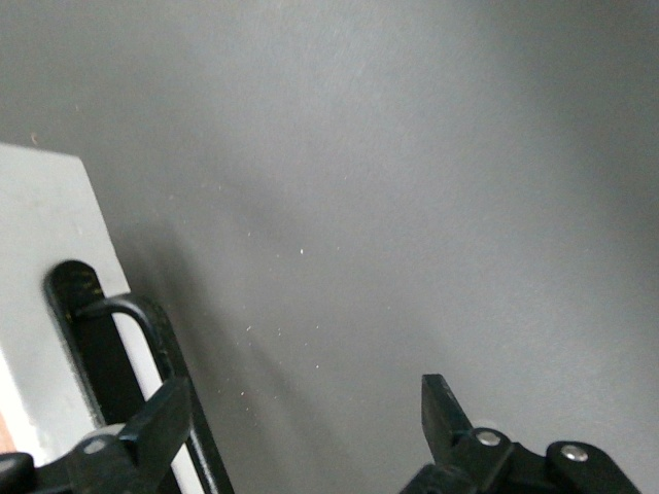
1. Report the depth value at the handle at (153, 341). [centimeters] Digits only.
20.3
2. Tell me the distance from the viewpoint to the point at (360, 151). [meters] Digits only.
0.306
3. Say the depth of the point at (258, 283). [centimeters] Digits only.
32.6
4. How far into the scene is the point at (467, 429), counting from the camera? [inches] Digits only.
4.5
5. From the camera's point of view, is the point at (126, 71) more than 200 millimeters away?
yes
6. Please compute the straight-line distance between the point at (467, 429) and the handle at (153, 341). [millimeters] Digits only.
158
